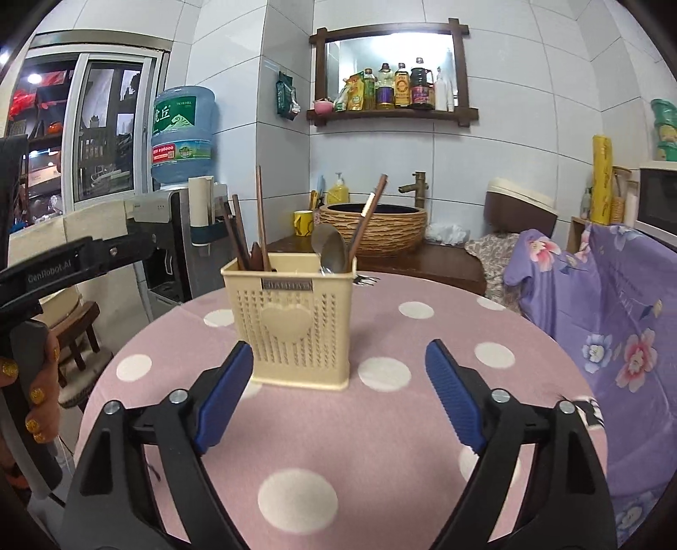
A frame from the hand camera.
The camera depth at the metal spoon near (330, 250) is 28.3 cm.
The camera depth at the cream plastic utensil holder near (292, 326) is 26.7 cm.
The camera depth at the round pink polka-dot table near (381, 444) is 21.9 cm.
The camera depth at pixel (293, 316) is 26.2 cm.
The camera depth at pixel (485, 328) is 41.6 cm.
The camera depth at pixel (538, 246) is 56.3 cm.
Out of pixel (392, 199) and pixel (317, 331), closest to the camera is pixel (317, 331).
Straight-line distance, the cream plastic utensil holder near (292, 326) to the round pink polka-dot table near (381, 444): 15.6 cm.
